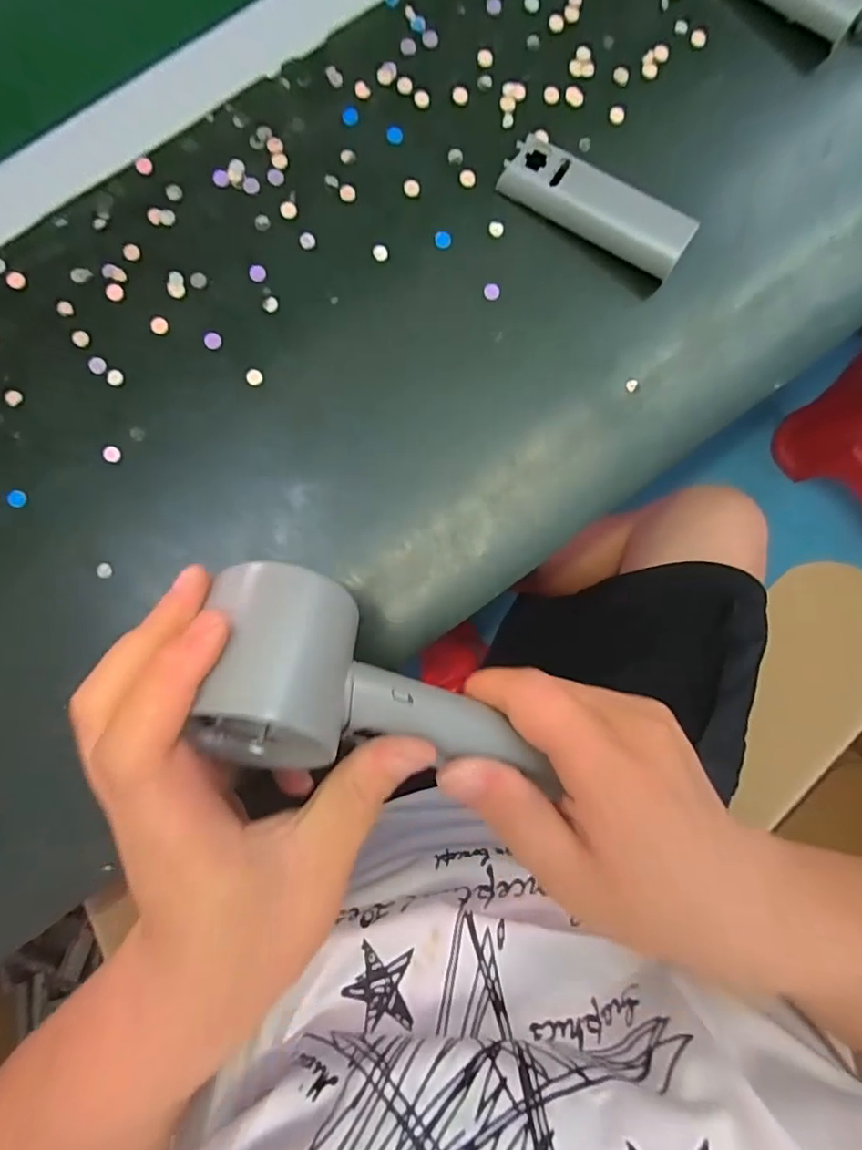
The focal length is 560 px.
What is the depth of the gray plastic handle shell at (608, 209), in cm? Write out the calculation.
Edge pixels: (505, 161), (681, 256)
True size ≈ 10.5 cm
Size in the image = √((681 − 505)² + (256 − 161)²) = 200 px
Depth = focal length × true size ÷ size in the image = 560 × 10.5 ÷ 200 = 29.4 cm
